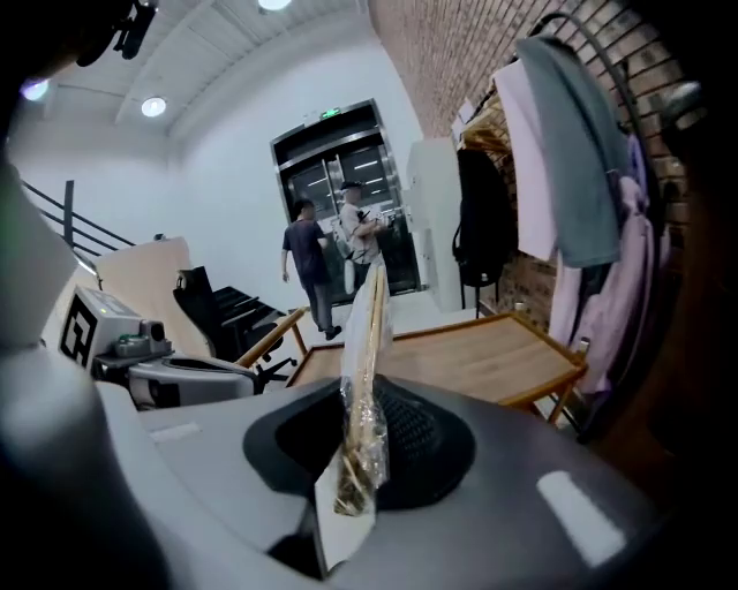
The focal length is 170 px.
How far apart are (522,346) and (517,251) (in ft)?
3.062

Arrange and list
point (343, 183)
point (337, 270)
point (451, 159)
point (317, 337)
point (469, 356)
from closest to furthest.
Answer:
point (469, 356) < point (451, 159) < point (343, 183) < point (317, 337) < point (337, 270)

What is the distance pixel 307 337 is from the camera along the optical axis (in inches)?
82.57

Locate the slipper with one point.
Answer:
[367,333]

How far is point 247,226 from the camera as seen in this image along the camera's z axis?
8.265 ft

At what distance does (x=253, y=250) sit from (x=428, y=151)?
114.87 inches

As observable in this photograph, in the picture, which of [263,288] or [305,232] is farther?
[263,288]

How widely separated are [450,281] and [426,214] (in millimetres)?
690

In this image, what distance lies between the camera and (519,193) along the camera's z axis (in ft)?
1.078

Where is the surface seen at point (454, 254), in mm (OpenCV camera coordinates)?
(608, -276, 1133)

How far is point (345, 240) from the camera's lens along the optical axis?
5.698 feet

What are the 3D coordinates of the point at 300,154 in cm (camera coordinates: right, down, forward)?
(-105.8, -217.6, 222.2)

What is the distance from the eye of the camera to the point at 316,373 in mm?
428

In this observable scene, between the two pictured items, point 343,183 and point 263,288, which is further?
point 263,288

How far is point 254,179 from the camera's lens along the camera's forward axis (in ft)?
7.410

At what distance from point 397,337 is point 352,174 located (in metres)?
2.643

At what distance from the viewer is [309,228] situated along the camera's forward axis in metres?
1.634

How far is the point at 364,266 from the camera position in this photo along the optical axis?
5.865ft
